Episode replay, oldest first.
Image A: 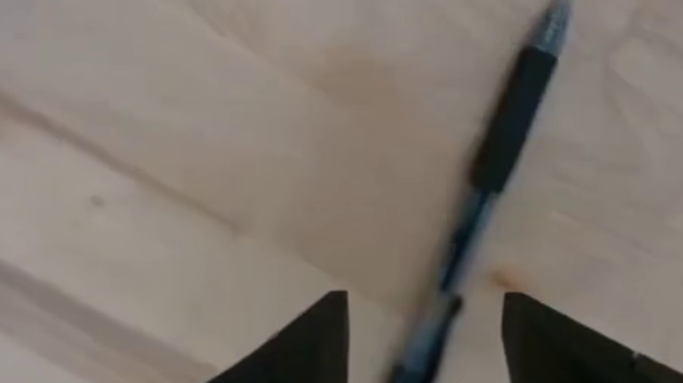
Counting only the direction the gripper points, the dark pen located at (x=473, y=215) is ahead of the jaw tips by 0.057 m.
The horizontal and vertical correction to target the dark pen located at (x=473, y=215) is 0.021 m to the right and 0.003 m up.
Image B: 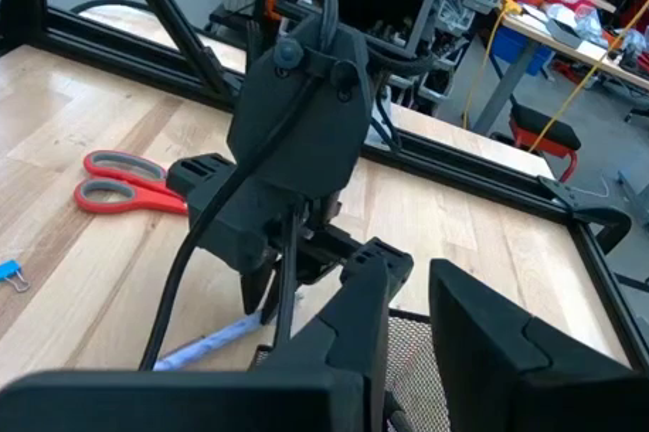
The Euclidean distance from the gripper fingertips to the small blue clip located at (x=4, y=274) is 0.323 m.
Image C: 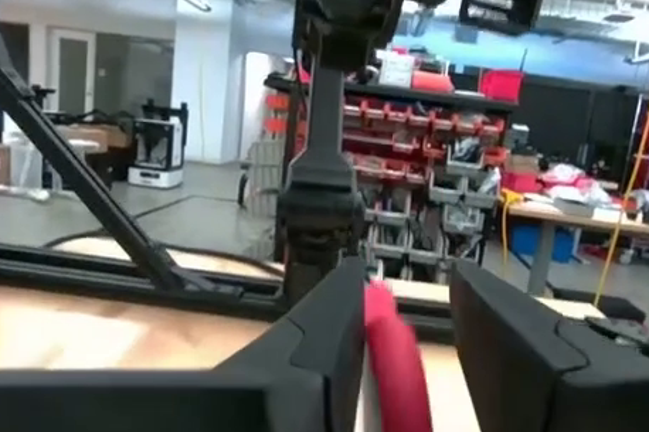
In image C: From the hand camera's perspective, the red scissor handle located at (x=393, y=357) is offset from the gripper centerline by 0.004 m down.
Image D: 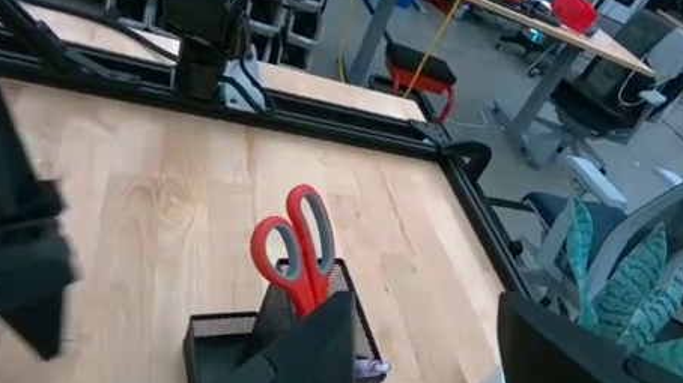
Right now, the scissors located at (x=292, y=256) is 0.225 m from the gripper tips.
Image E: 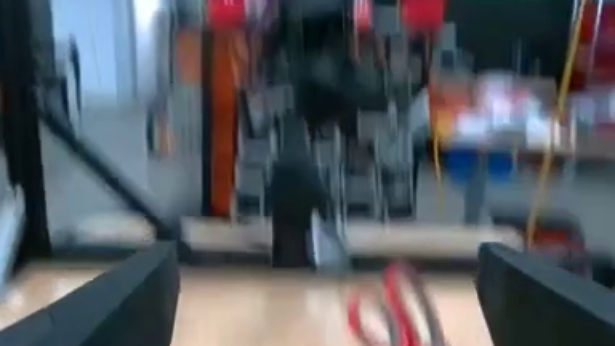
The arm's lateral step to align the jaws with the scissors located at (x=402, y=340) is 0.079 m to the right.
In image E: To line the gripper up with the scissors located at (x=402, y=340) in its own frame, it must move 0.180 m down.
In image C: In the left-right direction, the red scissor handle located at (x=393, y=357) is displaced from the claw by 0.004 m to the left.
